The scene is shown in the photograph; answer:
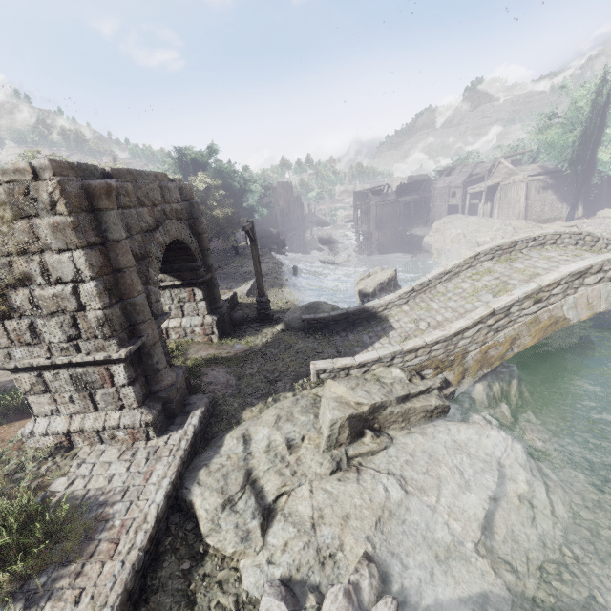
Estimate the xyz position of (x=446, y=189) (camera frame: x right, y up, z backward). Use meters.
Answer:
(23.44, 19.30, -50.84)

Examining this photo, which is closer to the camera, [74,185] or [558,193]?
[74,185]

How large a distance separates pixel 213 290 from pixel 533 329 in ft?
37.2

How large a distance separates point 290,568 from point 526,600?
4.26 metres

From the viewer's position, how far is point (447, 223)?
4034cm

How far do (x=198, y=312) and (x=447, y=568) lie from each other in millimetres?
10664

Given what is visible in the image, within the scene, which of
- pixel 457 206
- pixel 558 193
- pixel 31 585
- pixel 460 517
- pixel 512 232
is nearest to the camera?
pixel 31 585

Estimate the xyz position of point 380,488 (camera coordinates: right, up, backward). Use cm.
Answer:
(159, -388, -648)

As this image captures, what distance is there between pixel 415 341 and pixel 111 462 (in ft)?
27.4

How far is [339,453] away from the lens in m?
7.16

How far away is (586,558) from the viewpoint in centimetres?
603

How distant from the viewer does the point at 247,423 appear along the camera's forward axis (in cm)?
815

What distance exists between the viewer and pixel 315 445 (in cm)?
731

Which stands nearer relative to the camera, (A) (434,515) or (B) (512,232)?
(A) (434,515)

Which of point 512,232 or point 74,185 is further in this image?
point 512,232

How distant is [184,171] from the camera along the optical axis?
108 ft

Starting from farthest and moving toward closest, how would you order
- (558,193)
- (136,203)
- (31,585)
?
(558,193)
(136,203)
(31,585)

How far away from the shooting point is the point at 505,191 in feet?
132

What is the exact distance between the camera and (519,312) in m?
9.05

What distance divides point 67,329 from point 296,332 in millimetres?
8129

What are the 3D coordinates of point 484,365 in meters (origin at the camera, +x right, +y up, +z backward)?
(5.59, -1.86, -9.54)

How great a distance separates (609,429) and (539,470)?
3745mm

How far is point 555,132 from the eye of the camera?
30.9 meters
